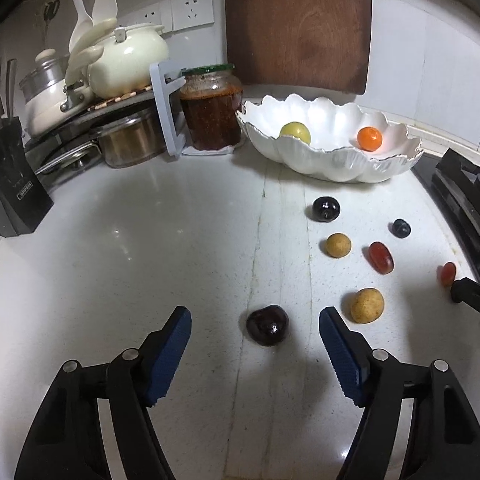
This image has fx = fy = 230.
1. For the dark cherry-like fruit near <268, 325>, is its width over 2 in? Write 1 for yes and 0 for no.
0
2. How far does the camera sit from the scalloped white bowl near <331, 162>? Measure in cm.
The camera sees the scalloped white bowl near <331, 162> at a depth of 21.5 cm.
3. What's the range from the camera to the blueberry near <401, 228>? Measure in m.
The z-distance from the camera to the blueberry near <401, 228> is 0.203 m.
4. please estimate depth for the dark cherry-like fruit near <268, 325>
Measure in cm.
The camera sees the dark cherry-like fruit near <268, 325> at a depth of 13.8 cm.
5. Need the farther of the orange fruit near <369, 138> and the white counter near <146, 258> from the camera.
Measured from the camera, the farther of the orange fruit near <369, 138> and the white counter near <146, 258> is the orange fruit.
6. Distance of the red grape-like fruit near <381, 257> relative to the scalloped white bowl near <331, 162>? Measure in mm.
The actual distance between the scalloped white bowl near <331, 162> and the red grape-like fruit near <381, 257> is close to 109 mm.
